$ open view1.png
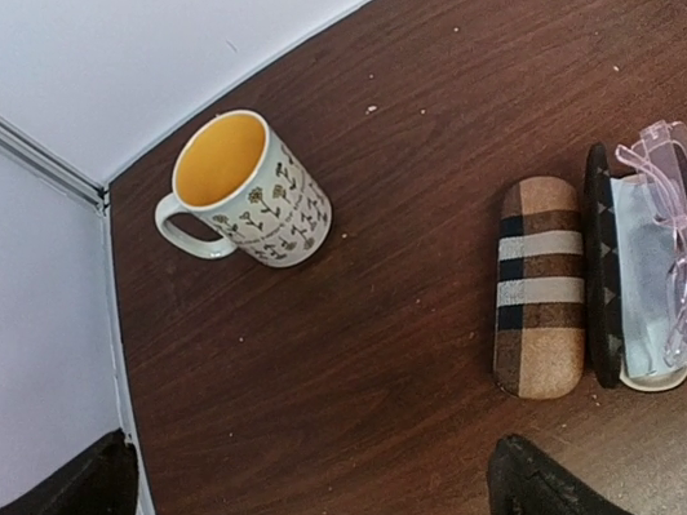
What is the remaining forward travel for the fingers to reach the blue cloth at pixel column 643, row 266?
Approximately 0.146 meters.
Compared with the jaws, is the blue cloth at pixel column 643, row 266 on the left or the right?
Right.
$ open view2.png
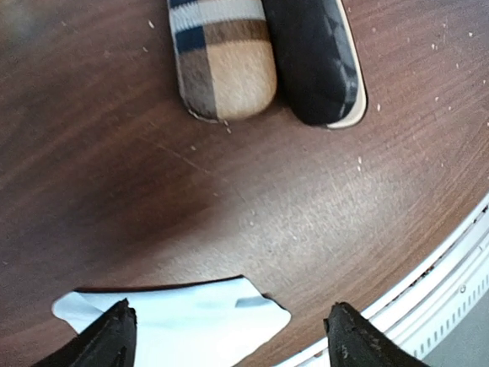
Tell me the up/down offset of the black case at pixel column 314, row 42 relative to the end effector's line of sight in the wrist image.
Up by 0.094 meters.
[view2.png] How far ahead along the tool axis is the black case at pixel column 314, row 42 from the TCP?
Approximately 0.085 meters.
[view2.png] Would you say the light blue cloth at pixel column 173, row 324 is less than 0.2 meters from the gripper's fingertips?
Yes.
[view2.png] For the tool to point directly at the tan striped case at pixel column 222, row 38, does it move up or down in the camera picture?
Up.
